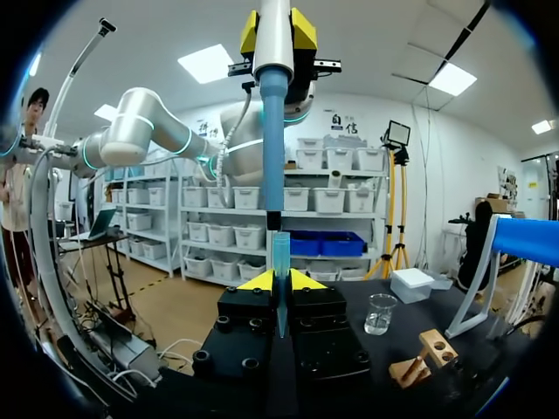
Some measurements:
Would the surface at <393, 97> be more than 0.9 m from the camera in this shot?
1. Yes 2. No
1
Ranking the surface at <196, 62> and the surface at <411, 198> by distance from the camera, which comes out farther?
1. the surface at <196, 62> 2. the surface at <411, 198>
2
From where this photo was taken, how far away is the surface at <291, 177>?
1. 2.22 m 2. 3.95 m
1
The surface at <196, 62> and the surface at <327, 121>: distance?
1. 3.33 m 2. 1.01 m 3. 1.83 m 4. 6.05 m
3
